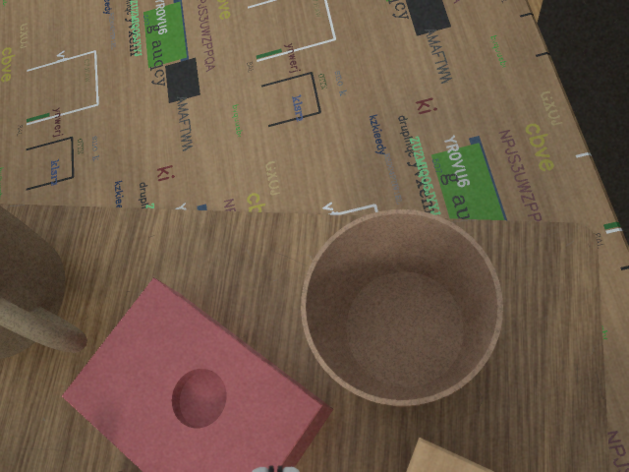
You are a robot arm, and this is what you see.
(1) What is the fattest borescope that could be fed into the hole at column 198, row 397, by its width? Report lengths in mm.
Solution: approx. 25 millimetres
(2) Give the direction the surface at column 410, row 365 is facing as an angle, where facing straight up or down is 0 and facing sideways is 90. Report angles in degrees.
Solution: approx. 0°
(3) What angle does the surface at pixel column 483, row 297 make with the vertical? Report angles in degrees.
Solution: approx. 9°
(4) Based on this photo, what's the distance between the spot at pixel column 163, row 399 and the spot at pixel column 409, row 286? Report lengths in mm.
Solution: approx. 125 millimetres
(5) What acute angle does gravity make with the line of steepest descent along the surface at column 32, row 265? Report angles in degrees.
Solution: approx. 5°
